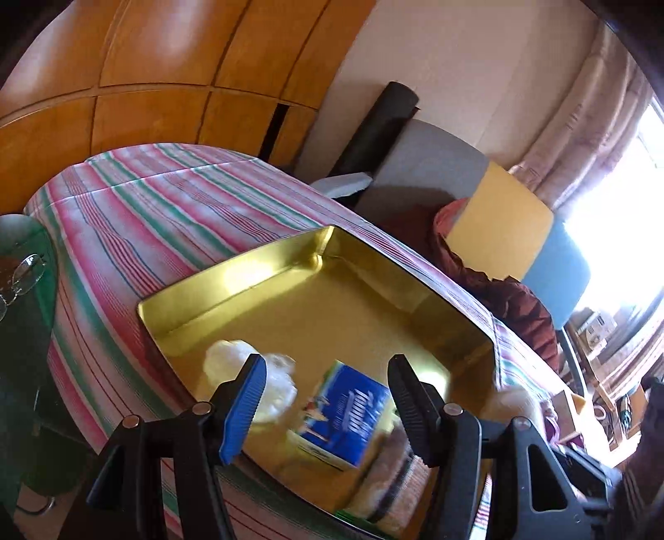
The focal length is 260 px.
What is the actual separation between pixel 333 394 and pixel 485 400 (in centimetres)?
16.9

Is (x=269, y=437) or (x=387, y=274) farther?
(x=387, y=274)

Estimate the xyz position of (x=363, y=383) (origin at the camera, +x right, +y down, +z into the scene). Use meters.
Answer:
(0.029, 0.071, 0.184)

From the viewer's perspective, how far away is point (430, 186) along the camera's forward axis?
2.893 feet

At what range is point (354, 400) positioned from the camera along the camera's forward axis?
0.557 feet

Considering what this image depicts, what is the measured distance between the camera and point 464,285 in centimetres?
67.3

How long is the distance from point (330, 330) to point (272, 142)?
103.1 cm

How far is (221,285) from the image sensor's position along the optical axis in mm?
211

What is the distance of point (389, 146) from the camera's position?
0.959 m

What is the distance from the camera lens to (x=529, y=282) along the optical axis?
81.9cm

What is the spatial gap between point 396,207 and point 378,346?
0.822 meters

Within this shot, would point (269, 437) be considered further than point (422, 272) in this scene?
No

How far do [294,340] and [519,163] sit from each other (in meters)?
1.274

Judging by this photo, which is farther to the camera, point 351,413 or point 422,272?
point 422,272

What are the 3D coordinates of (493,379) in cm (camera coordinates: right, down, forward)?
(18.0, 9.7, 22.0)

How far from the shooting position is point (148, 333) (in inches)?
4.91

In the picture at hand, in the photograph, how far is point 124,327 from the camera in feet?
0.535
